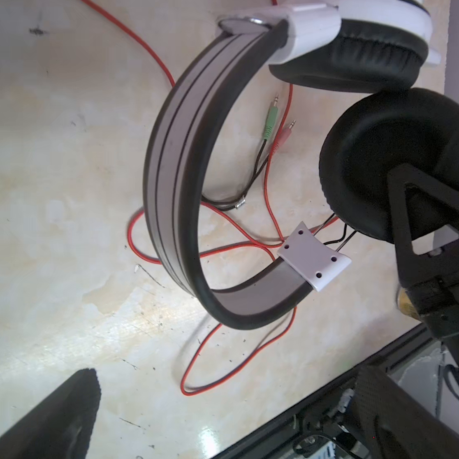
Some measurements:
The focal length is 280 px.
the slider seen at (313, 260) to the headband seen at (168, 173) straight line: 13.6 centimetres
true length of the slider: 4.5 centimetres
the slider span across: 2.9 centimetres
depth reading for the slider: 20.7 centimetres
